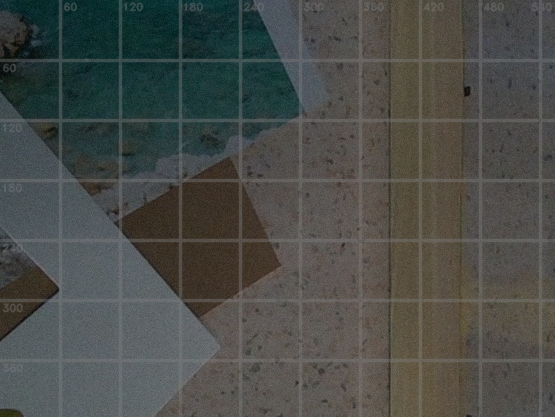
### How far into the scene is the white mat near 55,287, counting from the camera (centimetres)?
16 centimetres

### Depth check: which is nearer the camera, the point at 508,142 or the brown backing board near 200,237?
the brown backing board near 200,237

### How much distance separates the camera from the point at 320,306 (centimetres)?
21 centimetres

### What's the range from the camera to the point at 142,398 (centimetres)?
17 centimetres

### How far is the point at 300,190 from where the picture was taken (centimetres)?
21 centimetres

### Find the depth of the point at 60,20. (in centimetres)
17 centimetres

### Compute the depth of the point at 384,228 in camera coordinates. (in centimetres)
23 centimetres

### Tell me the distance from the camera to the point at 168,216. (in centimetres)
18 centimetres

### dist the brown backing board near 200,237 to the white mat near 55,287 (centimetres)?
5 centimetres

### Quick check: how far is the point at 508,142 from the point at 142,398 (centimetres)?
21 centimetres

